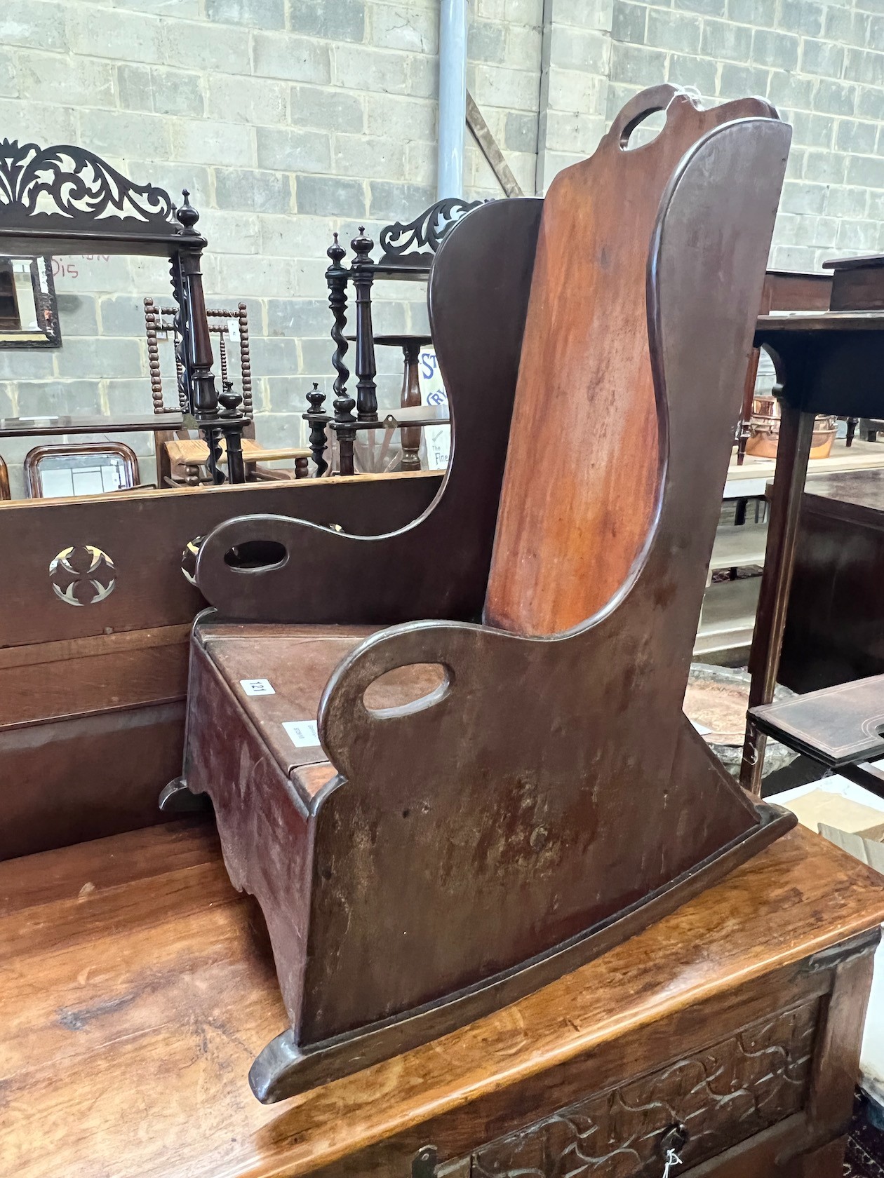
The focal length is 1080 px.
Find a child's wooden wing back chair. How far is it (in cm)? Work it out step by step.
Position in the image: (566, 644)
Edges: (297, 1090), (700, 107)
Size in the image = √((700 − 297)² + (1090 − 107)²) = 1062 px
Actual size ≈ 78.7 cm
Depth = focal length × actual size / size in the image = 1080 × 78.7 / 1062 = 80.0 cm
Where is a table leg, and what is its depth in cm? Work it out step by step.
Position in the image: (776, 581)
Edges: (751, 789), (797, 411)
Size in the image = √((797 − 751)² + (789 − 411)²) = 381 px
Actual size ≈ 48.4 cm
Depth = focal length × actual size / size in the image = 1080 × 48.4 / 381 = 137.2 cm
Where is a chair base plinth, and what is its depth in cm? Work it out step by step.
Position in the image: (494, 991)
Edges: (258, 1099), (795, 821)
Size in the image = √((795 − 258)² + (1099 − 821)²) = 605 px
Actual size ≈ 43.7 cm
Depth = focal length × actual size / size in the image = 1080 × 43.7 / 605 = 78.0 cm
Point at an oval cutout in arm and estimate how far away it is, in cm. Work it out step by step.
Position in the image: (407, 689)
Edges: (363, 703), (452, 675)
Size in the image = √((452 − 363)² + (703 − 675)²) = 93 px
Actual size ≈ 8.3 cm
Depth = focal length × actual size / size in the image = 1080 × 8.3 / 93 = 96.4 cm
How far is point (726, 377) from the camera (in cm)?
76.2
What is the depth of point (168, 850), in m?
1.011
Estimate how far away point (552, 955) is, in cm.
81.2
